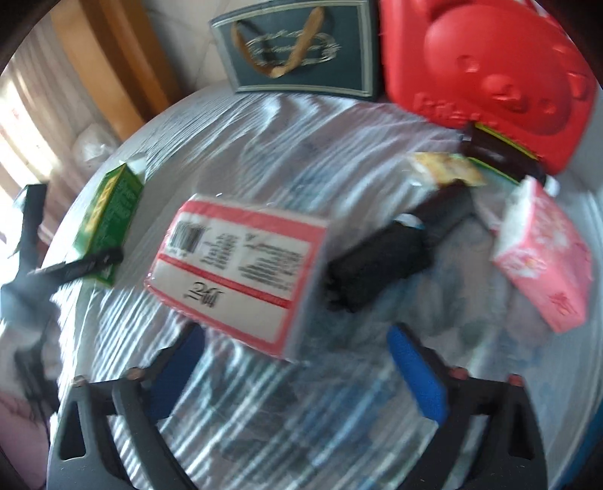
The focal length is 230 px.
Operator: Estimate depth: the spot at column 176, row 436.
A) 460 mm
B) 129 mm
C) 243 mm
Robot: B
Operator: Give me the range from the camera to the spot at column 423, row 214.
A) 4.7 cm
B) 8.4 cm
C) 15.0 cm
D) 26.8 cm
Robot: C
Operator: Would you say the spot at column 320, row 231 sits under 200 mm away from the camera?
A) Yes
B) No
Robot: A
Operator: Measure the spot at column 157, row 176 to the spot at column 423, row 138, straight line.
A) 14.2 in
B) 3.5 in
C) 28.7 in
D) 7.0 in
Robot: A
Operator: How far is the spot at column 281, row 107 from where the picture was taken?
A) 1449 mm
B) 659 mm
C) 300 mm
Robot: C
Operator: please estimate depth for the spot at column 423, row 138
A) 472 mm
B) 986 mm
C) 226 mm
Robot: C
